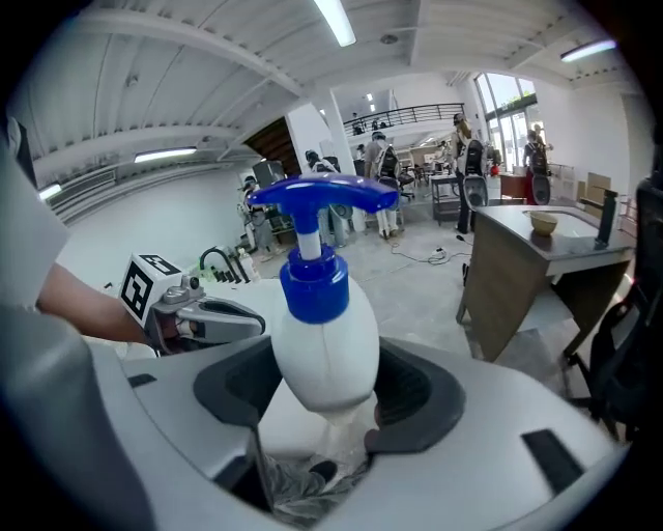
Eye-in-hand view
How much farther off is the surface at (184, 266) than the surface at (391, 323)?
A: 0.96 meters
B: 1.87 meters
C: 0.25 meters
D: 0.49 meters
B
Compared with the surface at (219, 323), is the surface at (260, 271) closer to the camera?
A: Yes
B: No
B
What's the depth of the surface at (428, 267) in this frame?
A: 0.72 meters
B: 3.09 meters
C: 1.49 meters
C
